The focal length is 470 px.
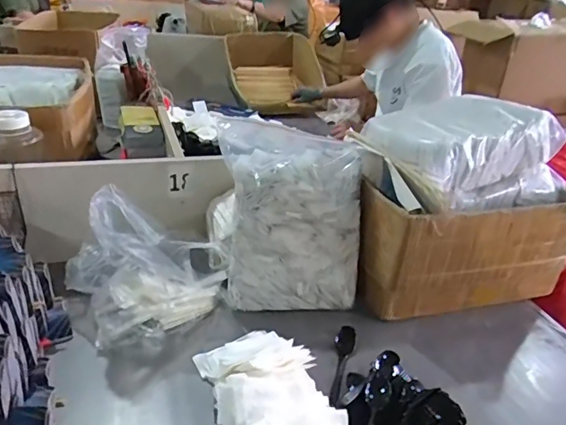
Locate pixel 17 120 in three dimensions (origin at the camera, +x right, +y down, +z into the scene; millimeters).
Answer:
(-490, -170, 871)

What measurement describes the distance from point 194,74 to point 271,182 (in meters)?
1.71

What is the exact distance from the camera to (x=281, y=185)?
0.78 metres

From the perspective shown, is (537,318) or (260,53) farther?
(260,53)

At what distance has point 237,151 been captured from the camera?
2.691ft

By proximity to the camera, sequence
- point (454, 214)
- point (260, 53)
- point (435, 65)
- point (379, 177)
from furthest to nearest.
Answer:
point (260, 53) → point (435, 65) → point (379, 177) → point (454, 214)

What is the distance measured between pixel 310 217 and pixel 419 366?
0.30 meters

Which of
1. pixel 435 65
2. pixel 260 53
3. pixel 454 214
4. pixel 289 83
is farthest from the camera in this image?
pixel 260 53

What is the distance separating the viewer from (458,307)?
899 millimetres

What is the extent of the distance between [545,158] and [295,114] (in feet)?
3.56

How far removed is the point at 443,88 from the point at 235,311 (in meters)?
0.91

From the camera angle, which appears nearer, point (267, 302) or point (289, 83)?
point (267, 302)

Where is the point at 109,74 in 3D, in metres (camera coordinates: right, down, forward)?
(-0.569, -0.451, 1.549)

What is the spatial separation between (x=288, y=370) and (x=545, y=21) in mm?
2018

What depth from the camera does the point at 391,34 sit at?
62.29 inches

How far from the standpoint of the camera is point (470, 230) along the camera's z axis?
79.8cm

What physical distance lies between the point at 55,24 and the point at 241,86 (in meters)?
0.79

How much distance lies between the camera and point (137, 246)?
71.8 centimetres

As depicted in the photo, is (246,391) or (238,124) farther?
(238,124)

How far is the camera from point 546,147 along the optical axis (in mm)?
892

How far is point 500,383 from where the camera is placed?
2.466ft

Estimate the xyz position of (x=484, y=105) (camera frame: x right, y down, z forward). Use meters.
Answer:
(0.395, -0.209, 0.926)

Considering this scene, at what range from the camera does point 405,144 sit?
2.741 feet
